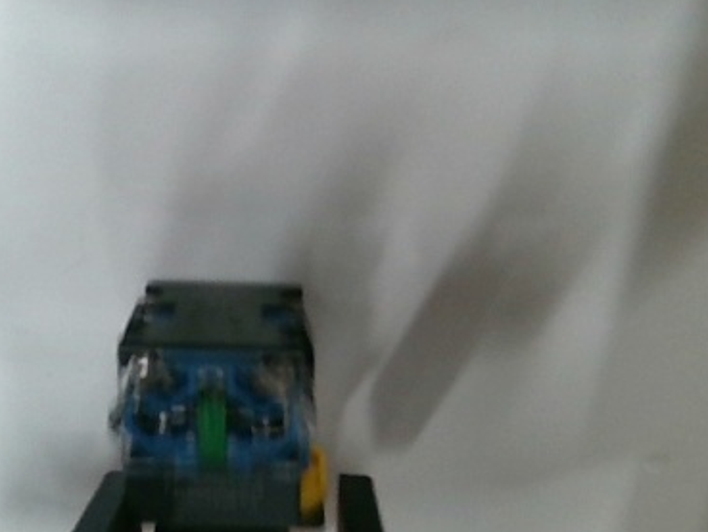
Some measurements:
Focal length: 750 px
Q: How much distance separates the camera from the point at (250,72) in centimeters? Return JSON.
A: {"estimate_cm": 13.6}
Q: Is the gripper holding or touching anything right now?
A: A small black and blue device is between the gripper's dark fingers, though it isn't clear whether it is firmly held.
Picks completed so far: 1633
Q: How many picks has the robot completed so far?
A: The robot has completed 1633 picks so far.
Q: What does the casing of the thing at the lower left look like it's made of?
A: Probably plastic
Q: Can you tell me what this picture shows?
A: A blurry close-up shows a small black and blue device with green and yellow parts near dark gripper fingers, in front of a plain whitish surface with soft grey shadows.
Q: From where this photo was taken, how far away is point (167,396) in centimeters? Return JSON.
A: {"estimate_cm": 13.2}
